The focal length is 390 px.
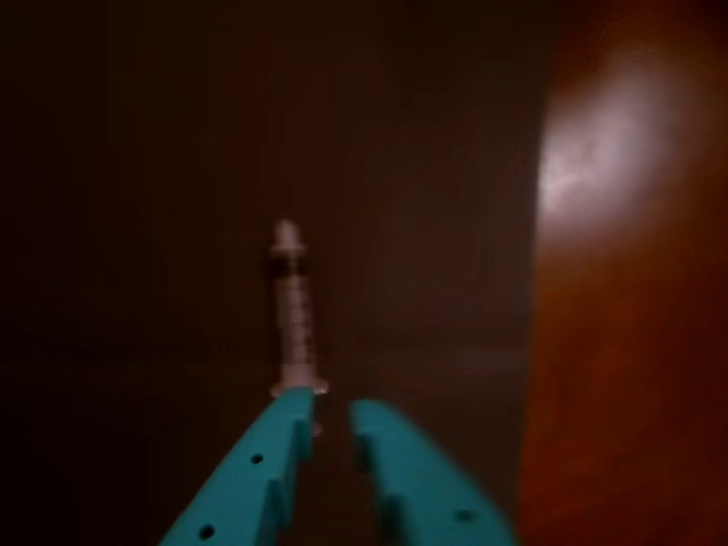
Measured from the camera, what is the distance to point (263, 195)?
0.158 m

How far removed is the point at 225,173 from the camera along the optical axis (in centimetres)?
15.3

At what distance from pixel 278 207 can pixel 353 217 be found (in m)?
0.031

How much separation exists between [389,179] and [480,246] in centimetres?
5.2

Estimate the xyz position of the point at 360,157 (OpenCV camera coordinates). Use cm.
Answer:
(1.1, -5.5, 15.4)

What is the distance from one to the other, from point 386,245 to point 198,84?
9.2cm

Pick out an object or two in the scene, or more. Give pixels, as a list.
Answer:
- syringe (294, 307)

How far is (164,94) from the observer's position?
140mm

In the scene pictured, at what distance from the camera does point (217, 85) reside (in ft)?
0.461

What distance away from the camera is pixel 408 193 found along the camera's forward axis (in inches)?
6.36

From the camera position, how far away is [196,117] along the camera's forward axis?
144mm

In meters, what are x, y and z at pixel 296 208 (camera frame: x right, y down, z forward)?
(-0.015, -0.037, 0.162)

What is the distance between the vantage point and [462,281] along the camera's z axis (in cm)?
18.0

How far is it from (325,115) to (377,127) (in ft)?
0.065

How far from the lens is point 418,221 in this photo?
0.546 feet
